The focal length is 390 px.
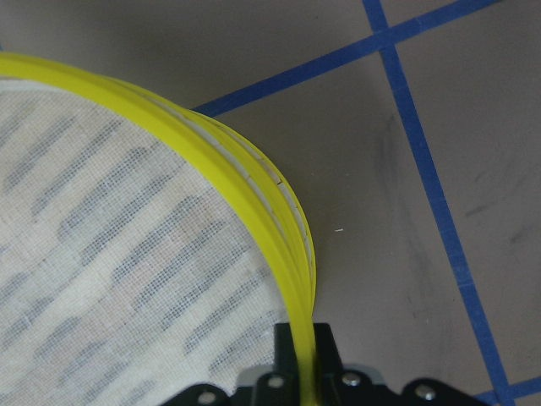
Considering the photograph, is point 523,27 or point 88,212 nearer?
point 88,212

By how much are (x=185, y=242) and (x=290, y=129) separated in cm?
11.4

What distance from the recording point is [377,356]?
258mm

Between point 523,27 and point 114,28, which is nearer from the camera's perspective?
point 523,27

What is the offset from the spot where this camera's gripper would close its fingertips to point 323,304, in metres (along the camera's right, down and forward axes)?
(0.021, 0.008, 0.099)

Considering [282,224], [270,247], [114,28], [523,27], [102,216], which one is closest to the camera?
[270,247]

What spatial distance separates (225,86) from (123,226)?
122 millimetres

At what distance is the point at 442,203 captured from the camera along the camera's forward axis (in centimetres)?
24.5

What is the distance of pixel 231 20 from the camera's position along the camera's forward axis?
0.247m

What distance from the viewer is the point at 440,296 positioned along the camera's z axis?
9.85 inches

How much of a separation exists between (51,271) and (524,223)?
0.265m

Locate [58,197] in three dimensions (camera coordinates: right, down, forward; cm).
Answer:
(-9.4, -0.1, 17.0)

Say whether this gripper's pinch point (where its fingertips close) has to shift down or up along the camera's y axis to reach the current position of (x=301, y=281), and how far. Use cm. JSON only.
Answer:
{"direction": "up", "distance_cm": 3.2}

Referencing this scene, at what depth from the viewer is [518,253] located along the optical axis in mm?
243

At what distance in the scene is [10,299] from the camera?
180mm

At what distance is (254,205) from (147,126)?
40mm

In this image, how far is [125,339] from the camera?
7.10 inches

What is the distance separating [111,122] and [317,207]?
5.44 inches

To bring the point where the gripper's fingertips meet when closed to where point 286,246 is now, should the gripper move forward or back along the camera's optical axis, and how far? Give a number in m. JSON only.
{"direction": "back", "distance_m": 0.029}

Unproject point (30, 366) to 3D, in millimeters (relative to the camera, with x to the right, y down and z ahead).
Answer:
(-116, 79, 183)

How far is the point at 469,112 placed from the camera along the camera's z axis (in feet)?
0.780

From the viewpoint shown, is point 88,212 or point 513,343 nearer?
point 88,212

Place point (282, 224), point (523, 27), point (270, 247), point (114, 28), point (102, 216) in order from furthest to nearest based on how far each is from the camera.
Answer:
point (114, 28) → point (523, 27) → point (102, 216) → point (282, 224) → point (270, 247)

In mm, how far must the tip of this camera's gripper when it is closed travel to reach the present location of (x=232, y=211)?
62

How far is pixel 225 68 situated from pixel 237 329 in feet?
0.535

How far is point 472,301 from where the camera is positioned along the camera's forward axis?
0.248m

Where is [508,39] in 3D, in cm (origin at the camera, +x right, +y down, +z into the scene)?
(13.9, -9.6, 23.2)
